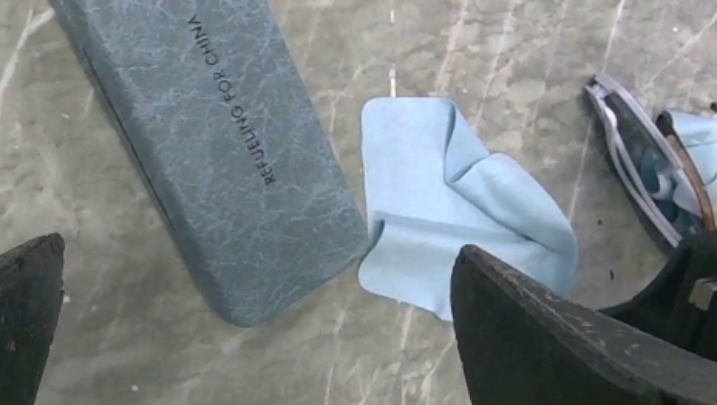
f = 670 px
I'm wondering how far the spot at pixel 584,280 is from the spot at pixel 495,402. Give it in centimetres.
28.3 cm

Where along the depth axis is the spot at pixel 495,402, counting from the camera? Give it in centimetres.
12.2 cm

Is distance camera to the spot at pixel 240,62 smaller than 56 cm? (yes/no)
yes

